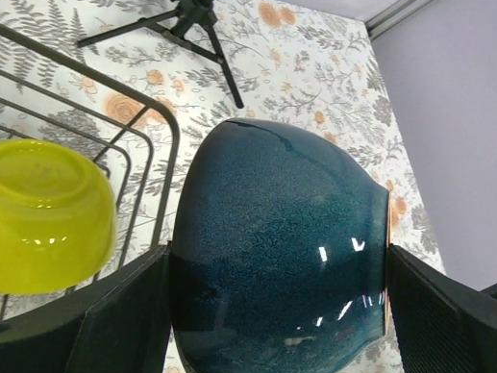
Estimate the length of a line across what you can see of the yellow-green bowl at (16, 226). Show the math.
Real span ~ 9.5 cm
Edges: (17, 140), (17, 293)
Span in the image = 293 - 140 = 153 px
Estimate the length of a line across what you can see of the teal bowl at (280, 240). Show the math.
Real span ~ 7.2 cm
Edges: (170, 256), (384, 262)
Span in the image = sqrt((384 - 170)**2 + (262 - 256)**2) = 214 px
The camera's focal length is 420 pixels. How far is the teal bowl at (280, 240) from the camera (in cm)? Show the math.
Distance from the camera = focal length * real span / span in the image = 420 * 7.2 / 214 = 14.1 cm
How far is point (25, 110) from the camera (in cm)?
34.5
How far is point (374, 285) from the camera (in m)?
0.141
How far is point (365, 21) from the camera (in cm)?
80.2
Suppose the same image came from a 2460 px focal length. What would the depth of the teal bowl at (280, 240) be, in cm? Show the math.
Distance from the camera = focal length * real span / span in the image = 2460 * 7.2 / 214 = 82.8 cm
